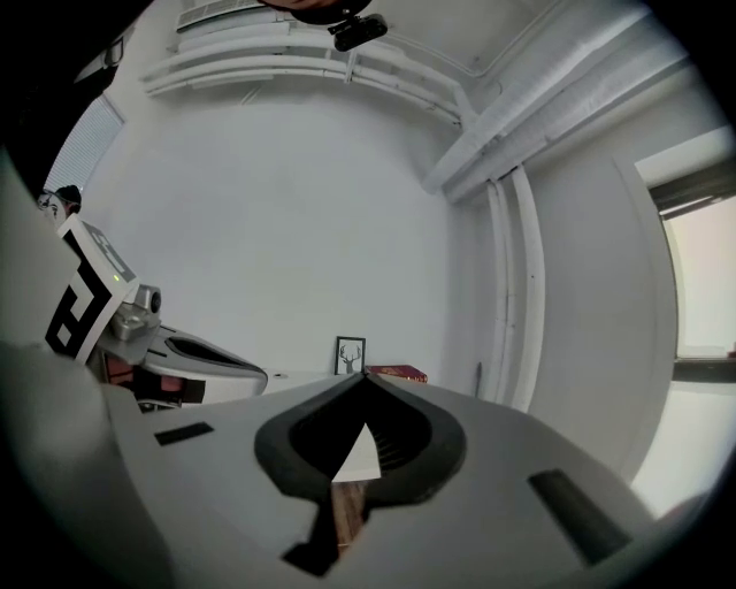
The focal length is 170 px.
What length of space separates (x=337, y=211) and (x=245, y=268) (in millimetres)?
590

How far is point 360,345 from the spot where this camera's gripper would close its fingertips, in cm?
80.3

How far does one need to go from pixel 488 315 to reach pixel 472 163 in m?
1.01

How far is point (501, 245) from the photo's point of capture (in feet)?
2.63

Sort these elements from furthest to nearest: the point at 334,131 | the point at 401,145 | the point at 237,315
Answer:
1. the point at 401,145
2. the point at 334,131
3. the point at 237,315

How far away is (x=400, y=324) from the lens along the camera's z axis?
3.140 ft

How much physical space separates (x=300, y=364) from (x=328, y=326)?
24.1 centimetres

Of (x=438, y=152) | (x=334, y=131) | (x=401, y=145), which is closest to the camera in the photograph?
(x=334, y=131)

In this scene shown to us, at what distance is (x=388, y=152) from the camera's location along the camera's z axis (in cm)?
107.7

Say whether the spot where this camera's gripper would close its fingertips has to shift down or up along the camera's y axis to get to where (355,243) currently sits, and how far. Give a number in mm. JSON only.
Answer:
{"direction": "up", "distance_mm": 307}

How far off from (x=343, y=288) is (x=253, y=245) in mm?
533

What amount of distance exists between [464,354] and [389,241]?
2.940ft

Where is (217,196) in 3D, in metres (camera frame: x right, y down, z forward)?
(-0.899, -0.555, 0.768)

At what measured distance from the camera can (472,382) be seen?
3.404 feet

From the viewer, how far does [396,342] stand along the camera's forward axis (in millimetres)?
939

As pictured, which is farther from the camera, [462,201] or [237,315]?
[462,201]

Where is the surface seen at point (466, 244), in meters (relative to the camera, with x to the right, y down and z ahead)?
(0.712, -0.325, 1.148)

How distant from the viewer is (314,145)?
947 millimetres

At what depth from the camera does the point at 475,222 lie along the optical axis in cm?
120.5

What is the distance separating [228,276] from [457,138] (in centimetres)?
226.8

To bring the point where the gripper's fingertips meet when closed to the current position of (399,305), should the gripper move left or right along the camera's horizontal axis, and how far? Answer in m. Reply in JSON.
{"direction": "right", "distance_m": 0.183}

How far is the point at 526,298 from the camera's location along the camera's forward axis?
2.173ft

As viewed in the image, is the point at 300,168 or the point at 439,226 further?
the point at 439,226

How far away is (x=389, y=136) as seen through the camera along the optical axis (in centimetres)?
110.3

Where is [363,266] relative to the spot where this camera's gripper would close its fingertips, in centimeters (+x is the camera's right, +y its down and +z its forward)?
(-1.8, -17.8, 83.5)

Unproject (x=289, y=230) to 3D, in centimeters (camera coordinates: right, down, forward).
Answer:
(-42.6, -31.4, 86.0)
